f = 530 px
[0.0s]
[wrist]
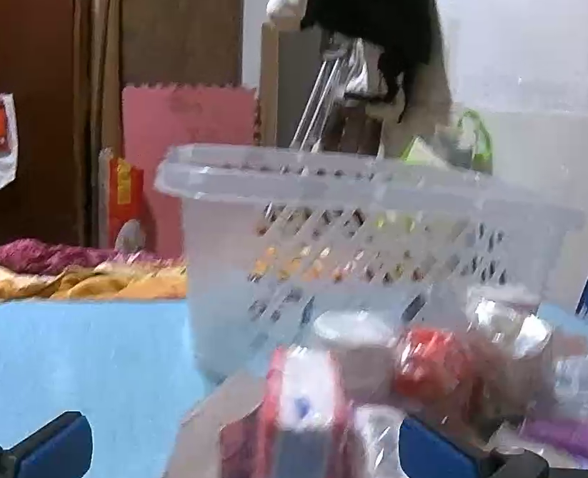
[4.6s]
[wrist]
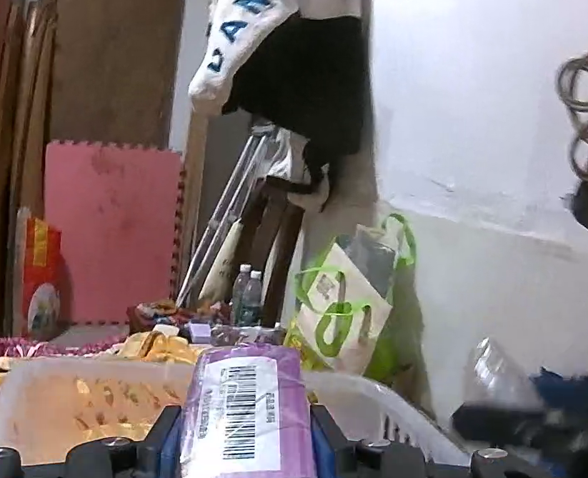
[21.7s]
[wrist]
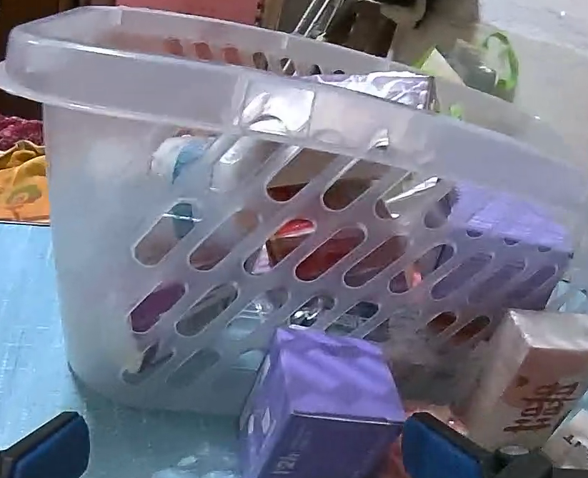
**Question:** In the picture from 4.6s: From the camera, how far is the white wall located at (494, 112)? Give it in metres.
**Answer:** The distance from the camera to the white wall located at (494, 112) comes out to 1.01 meters.

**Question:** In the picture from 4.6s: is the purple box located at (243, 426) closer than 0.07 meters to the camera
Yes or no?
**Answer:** no

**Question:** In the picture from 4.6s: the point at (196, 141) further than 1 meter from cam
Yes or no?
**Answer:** yes

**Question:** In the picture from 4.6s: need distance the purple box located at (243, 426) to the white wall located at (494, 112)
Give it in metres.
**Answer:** Between the purple box located at (243, 426) and the white wall located at (494, 112), the distance is 1.03 meters.

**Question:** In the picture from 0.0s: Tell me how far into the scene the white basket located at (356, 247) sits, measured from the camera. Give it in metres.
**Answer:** The white basket located at (356, 247) lies at roughly 0.30 meters from the camera.

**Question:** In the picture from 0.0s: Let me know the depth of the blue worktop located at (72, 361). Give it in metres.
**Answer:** The estimated depth of the blue worktop located at (72, 361) from the camera is 0.32 meters.

